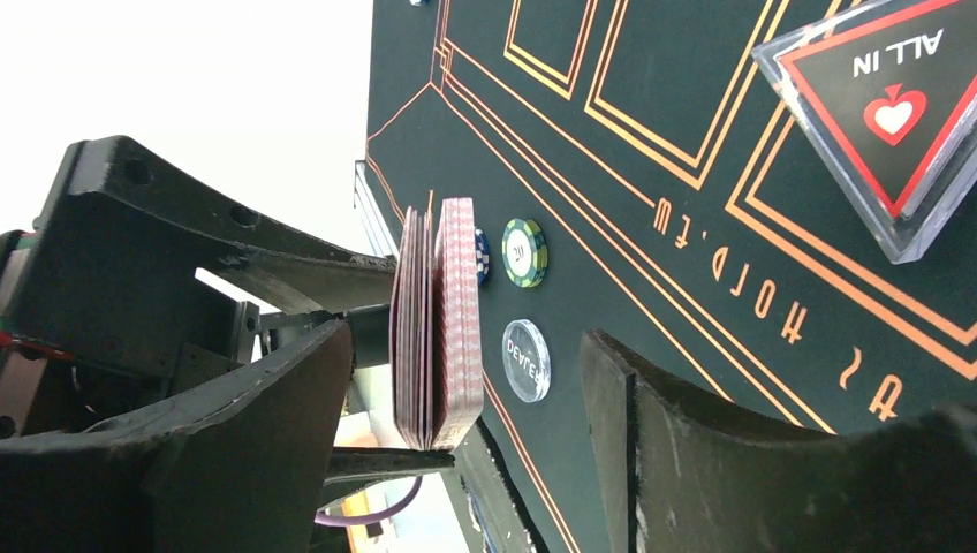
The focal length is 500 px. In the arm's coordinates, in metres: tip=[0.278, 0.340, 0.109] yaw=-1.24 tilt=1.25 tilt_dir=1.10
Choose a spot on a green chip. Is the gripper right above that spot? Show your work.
Green chip: at (523, 239)
Where the gripper would land: (685, 306)
Error right in the picture ≈ -0.111 m
Error up in the picture ≈ 0.021 m
Picture right, in the arm's axes = (cos(yaw), sin(yaw)) = (cos(-1.24), sin(-1.24)) = (0.325, -0.946)
Picture up, in the arm's axes = (-sin(yaw), cos(yaw)) = (0.946, 0.325)
Move = error right × picture right + error up × picture up = -0.111 × (0.325, -0.946) + 0.021 × (0.946, 0.325) = (-0.016, 0.112) m
Goal = tip + move = (0.278, 0.340) + (-0.016, 0.112) = (0.262, 0.452) m
Distance to move = √((-0.016)² + 0.112²) = 0.113 m
Lined up (within 0.02 m)? 0.113 ≥ 0.02, so no
